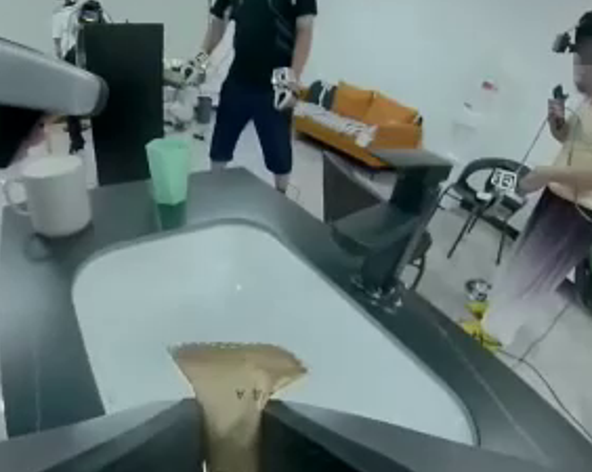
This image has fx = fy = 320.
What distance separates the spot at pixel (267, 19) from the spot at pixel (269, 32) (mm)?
Approximately 63 millimeters.
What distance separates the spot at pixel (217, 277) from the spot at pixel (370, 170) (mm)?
Approximately 2950 millimeters.
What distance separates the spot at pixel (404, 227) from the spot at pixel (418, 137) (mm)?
Approximately 3185 millimeters.
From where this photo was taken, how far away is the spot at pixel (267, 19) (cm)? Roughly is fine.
Approximately 141 centimeters.
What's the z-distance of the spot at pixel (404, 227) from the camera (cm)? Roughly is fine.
Approximately 33 centimeters.
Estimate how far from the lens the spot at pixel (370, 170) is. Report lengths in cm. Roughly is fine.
Approximately 315 centimeters.
